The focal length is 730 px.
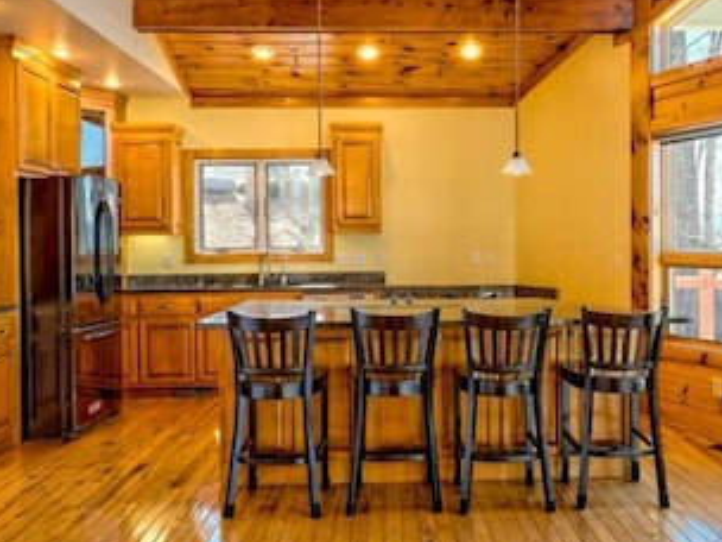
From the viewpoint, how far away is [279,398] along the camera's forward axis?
11.3ft

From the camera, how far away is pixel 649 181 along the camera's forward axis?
15.9 ft

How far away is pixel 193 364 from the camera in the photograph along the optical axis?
6.28 meters

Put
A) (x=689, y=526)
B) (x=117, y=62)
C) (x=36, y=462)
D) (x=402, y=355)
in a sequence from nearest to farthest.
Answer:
(x=689, y=526), (x=402, y=355), (x=36, y=462), (x=117, y=62)

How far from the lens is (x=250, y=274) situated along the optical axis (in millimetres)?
7039

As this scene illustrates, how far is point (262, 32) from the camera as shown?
538 centimetres

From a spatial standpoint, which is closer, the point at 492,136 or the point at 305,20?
the point at 305,20

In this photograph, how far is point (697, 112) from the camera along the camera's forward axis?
4.47 m

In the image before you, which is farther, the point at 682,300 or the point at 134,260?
the point at 134,260

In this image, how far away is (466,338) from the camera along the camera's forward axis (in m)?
3.46

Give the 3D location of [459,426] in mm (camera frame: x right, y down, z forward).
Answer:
(542, 835, 3916)

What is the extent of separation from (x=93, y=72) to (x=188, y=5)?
96 centimetres

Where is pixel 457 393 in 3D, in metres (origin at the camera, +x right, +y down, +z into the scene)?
(0.53, 0.65, 3.90)

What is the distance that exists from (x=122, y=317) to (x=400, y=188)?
2711mm

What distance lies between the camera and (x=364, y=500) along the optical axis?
12.1ft

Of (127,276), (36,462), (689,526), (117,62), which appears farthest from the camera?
(127,276)

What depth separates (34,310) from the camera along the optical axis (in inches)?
198

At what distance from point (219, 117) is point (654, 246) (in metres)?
4.20

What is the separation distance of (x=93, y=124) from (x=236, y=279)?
1774mm

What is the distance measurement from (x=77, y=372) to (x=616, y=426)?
3461 millimetres

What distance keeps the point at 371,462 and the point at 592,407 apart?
116 cm

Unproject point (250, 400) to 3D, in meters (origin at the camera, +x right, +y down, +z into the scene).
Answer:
(-0.53, 0.64, 3.73)
